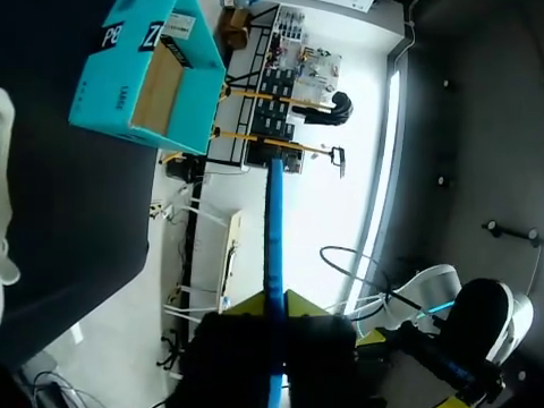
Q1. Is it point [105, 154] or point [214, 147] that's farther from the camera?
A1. point [214, 147]

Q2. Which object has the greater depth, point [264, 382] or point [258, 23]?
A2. point [258, 23]

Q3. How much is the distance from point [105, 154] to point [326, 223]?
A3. ~2.97 meters

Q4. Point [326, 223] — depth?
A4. ~3.15 meters

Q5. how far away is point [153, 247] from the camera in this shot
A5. ~2.28 meters

